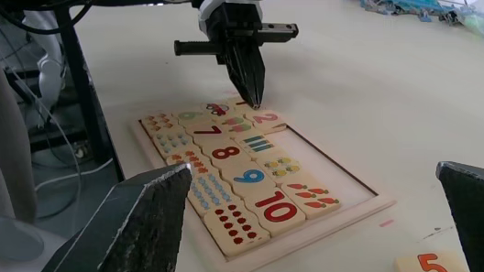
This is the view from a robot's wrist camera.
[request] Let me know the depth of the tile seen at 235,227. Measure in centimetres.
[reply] 20.8 centimetres
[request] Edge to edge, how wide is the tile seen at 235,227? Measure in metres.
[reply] 0.028 metres
